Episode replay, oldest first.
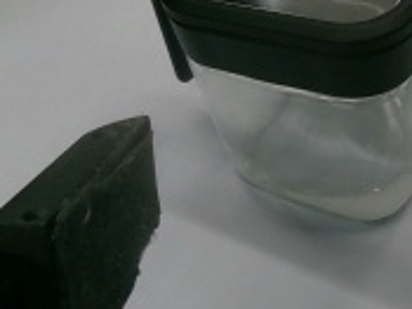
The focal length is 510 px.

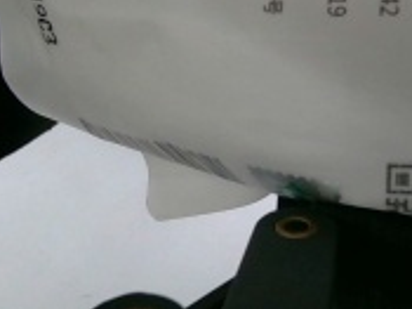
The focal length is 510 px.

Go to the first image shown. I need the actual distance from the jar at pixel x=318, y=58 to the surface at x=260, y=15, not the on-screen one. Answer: 0.018 metres
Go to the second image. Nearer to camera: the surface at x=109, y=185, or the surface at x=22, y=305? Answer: the surface at x=22, y=305
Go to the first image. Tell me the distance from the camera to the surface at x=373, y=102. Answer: 0.131 metres
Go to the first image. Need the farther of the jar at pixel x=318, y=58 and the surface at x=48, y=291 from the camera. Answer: the jar at pixel x=318, y=58
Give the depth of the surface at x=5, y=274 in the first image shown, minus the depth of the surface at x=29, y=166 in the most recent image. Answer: -0.321 metres
